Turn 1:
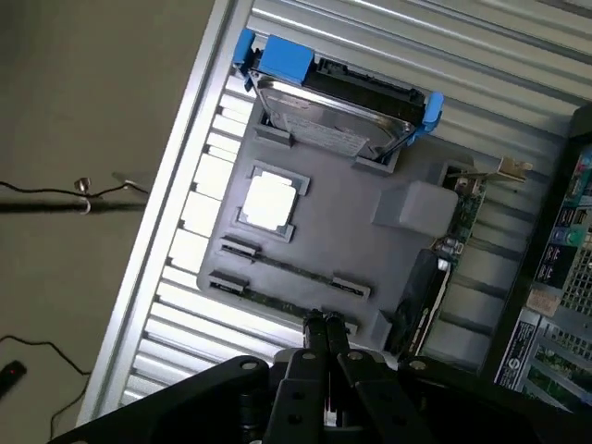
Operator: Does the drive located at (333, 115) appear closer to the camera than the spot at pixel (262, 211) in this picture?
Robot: yes
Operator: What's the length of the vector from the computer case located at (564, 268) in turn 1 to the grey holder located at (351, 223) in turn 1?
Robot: about 0.181 metres
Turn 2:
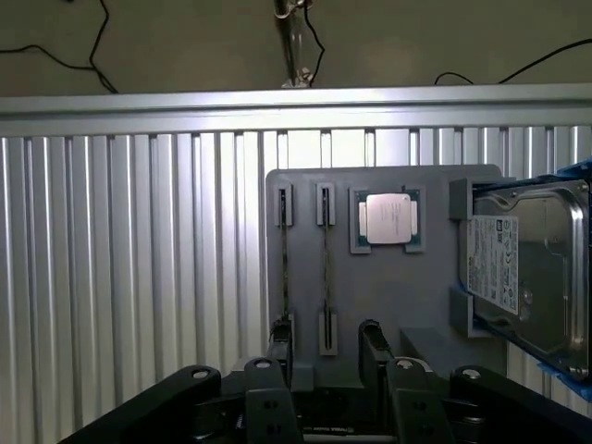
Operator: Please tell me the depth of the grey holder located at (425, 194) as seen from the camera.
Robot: about 0.308 metres
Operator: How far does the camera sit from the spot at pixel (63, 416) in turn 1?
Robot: about 1.283 metres
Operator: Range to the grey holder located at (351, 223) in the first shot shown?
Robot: about 0.346 metres
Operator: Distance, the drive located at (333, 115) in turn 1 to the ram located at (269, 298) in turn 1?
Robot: about 0.193 metres
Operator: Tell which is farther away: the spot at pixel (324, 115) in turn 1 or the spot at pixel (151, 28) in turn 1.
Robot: the spot at pixel (151, 28) in turn 1
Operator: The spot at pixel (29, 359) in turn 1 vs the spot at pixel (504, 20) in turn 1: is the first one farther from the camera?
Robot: yes
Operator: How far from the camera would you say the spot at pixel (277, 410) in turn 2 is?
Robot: about 0.080 metres
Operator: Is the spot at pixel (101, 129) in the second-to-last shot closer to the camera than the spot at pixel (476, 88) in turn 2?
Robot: no
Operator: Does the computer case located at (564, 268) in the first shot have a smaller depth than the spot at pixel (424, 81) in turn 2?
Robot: yes
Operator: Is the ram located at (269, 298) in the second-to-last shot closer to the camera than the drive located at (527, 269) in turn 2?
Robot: no
